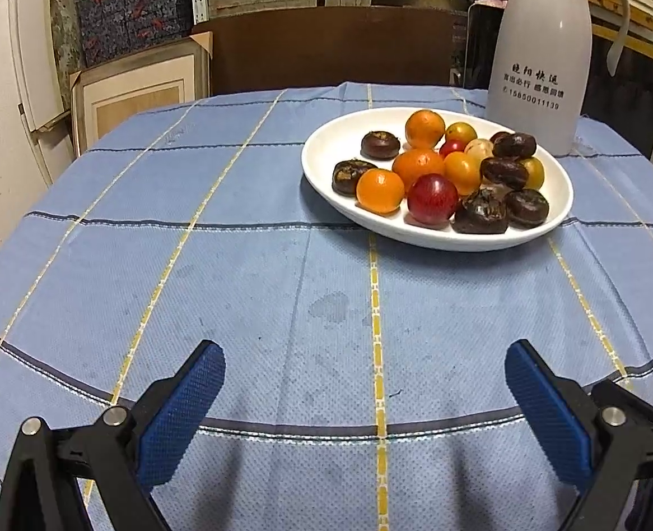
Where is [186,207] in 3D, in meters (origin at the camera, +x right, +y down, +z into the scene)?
(-0.136, -0.054, 0.311)

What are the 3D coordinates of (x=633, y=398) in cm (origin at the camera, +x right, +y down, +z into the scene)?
(11.8, 5.6, 8.7)

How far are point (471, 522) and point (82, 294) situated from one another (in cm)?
30.6

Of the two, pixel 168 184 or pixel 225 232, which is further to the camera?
pixel 168 184

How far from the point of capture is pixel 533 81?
320 millimetres

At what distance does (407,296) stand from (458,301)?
3.4 cm

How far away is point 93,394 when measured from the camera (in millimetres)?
173

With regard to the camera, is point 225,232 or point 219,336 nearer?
point 219,336

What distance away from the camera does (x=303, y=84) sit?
1.055 m

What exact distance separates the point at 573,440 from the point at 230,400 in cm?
16.3

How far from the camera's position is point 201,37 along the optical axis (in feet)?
3.020

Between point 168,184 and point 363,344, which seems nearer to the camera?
point 363,344

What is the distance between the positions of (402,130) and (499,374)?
0.307 meters

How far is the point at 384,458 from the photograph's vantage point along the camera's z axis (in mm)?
147

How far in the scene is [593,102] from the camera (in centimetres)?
114.1

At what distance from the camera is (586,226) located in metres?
0.263

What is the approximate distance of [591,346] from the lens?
17.3 centimetres
